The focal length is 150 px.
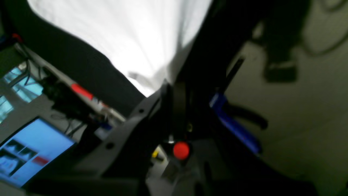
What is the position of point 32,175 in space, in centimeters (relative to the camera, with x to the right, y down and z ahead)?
(-81.6, 42.6, 81.7)

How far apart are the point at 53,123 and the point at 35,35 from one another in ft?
2.161

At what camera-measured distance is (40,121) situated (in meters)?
0.738

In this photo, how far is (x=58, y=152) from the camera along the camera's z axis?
878 mm

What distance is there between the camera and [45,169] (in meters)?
0.864

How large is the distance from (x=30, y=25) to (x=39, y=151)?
0.793 meters

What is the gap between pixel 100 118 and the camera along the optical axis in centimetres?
59.2

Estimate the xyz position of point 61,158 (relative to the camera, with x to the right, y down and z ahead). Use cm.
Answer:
(-71.6, 36.1, 90.3)

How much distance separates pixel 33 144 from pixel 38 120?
14.0 centimetres

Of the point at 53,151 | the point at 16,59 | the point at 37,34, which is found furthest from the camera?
the point at 53,151

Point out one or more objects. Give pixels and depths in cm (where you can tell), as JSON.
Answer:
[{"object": "cloth", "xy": [130, 35]}, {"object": "lit screen", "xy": [29, 146], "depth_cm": 74.8}]

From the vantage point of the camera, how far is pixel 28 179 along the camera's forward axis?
80.7 centimetres

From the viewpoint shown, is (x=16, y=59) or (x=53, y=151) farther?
(x=53, y=151)

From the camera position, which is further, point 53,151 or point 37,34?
point 53,151

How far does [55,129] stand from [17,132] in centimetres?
15.3

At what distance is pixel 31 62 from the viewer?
62.3cm

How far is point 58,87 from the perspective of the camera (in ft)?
1.730

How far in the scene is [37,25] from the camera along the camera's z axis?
276mm
